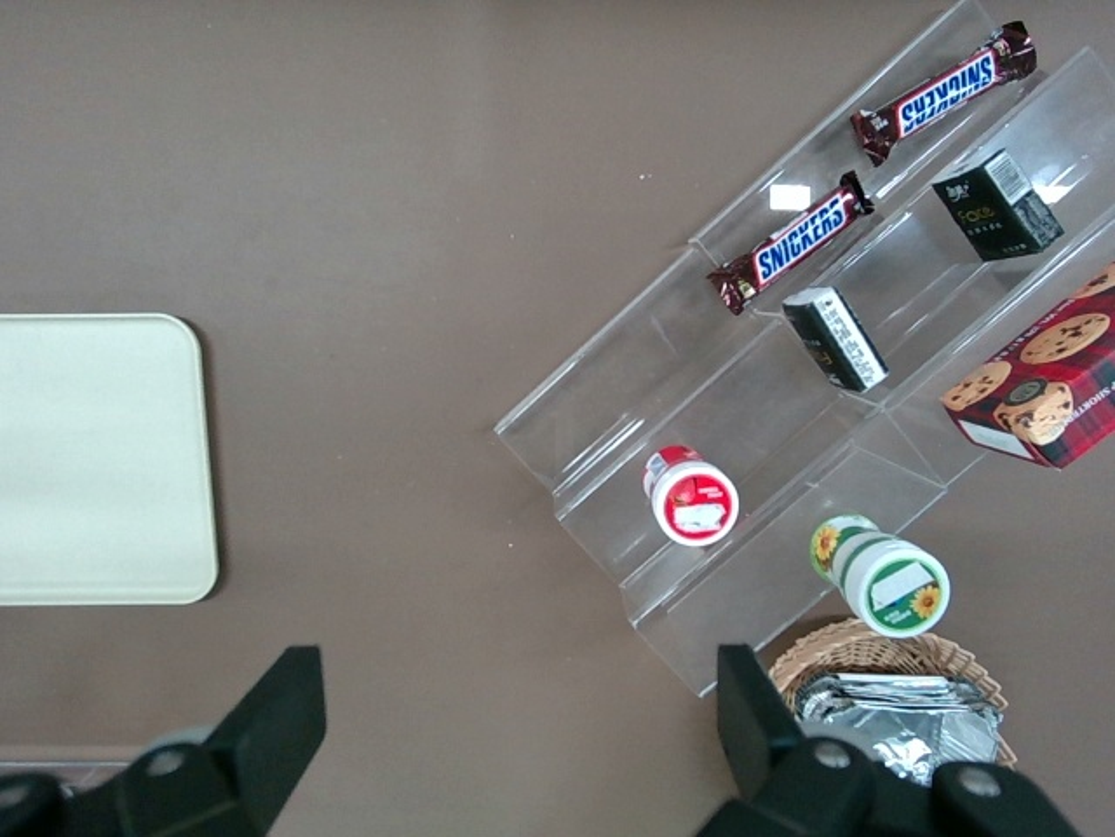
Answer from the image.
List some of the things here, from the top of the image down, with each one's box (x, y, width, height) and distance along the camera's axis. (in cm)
- clear plastic organizer: [497, 0, 547, 490]; 59.7 cm
- clear plastic organizer: [497, 51, 618, 643]; 60.7 cm
- chocolate candy bar: [707, 171, 168, 145]; 51.6 cm
- chocolate candy bar: [782, 288, 107, 104]; 42.9 cm
- white red bottle: [643, 445, 97, 103]; 40.6 cm
- white green bottle: [810, 514, 141, 124]; 37.4 cm
- round wicker basket: [770, 619, 247, 148]; 61.6 cm

